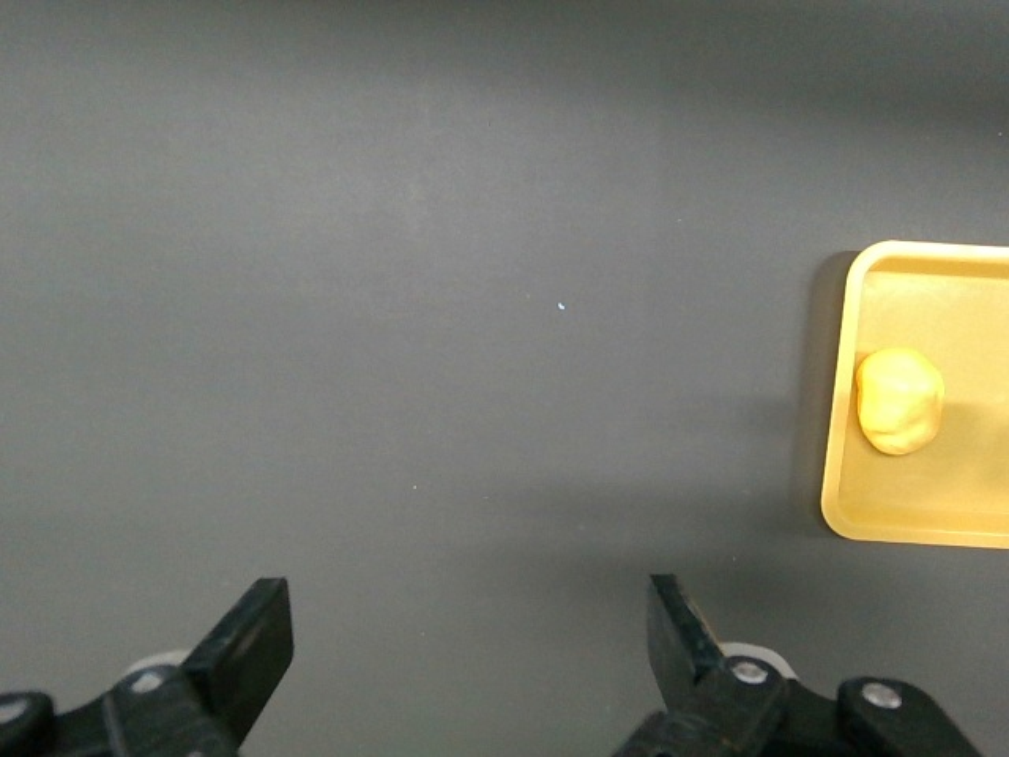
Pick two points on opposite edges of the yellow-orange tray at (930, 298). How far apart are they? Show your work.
Physical span ≈ 26.2 cm
Opposite edges: (913, 541), (930, 243)
Span in the image = √((930 - 913)² + (541 - 243)²) = 298 px
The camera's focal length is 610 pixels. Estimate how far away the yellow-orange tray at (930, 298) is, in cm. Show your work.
Distance from the camera = focal length · physical span / span in the image = 610 · 26.2 / 298 = 53.6 cm
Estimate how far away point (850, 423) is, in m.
0.556
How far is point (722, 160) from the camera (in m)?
0.536
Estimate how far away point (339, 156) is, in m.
0.541
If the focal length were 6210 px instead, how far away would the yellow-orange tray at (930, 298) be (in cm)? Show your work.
Distance from the camera = focal length · physical span / span in the image = 6210 · 26.2 / 298 = 546.0 cm
